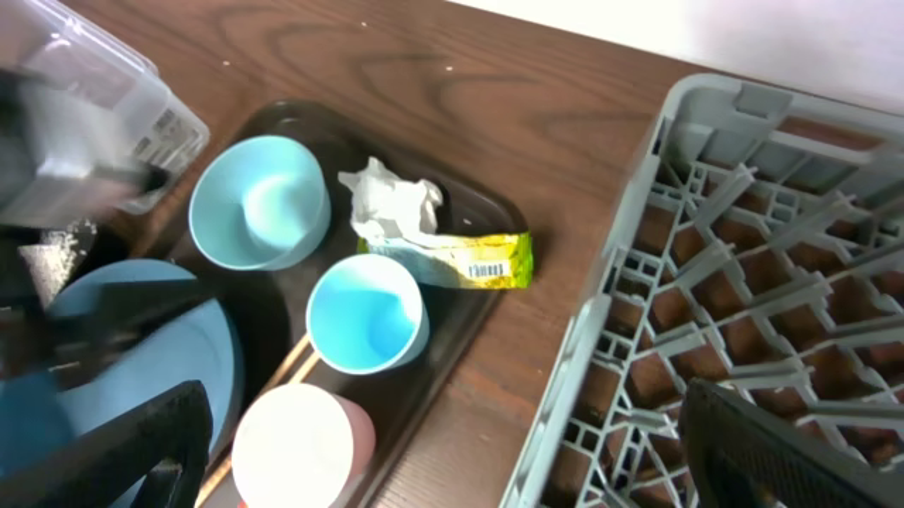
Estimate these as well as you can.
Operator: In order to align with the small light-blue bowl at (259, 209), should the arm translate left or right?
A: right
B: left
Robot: B
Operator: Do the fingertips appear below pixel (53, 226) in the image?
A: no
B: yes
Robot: B
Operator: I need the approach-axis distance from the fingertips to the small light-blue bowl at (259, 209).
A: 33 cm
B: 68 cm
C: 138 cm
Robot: A
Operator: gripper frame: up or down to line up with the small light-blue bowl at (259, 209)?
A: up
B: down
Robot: B
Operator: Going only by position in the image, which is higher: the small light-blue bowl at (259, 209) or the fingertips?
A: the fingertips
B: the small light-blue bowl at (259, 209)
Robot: B
